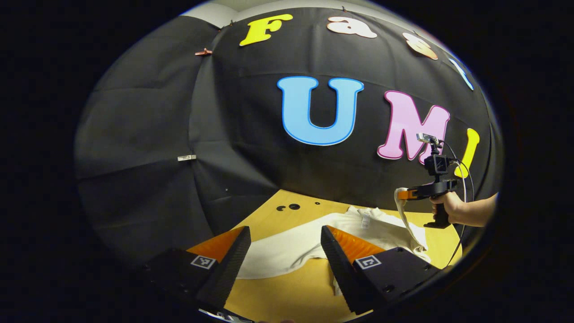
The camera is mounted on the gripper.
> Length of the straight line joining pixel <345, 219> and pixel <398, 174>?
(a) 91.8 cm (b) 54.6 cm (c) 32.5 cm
(c) 32.5 cm
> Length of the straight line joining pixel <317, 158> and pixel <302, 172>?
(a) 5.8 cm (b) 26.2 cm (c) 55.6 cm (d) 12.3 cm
(d) 12.3 cm
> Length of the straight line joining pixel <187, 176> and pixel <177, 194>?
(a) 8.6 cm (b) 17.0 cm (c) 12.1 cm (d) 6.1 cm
(c) 12.1 cm
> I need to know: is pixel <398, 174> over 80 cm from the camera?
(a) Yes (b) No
(b) No
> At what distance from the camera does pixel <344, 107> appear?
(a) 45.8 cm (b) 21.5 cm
(a) 45.8 cm
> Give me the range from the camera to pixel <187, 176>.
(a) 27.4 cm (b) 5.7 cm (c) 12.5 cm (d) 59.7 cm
(d) 59.7 cm
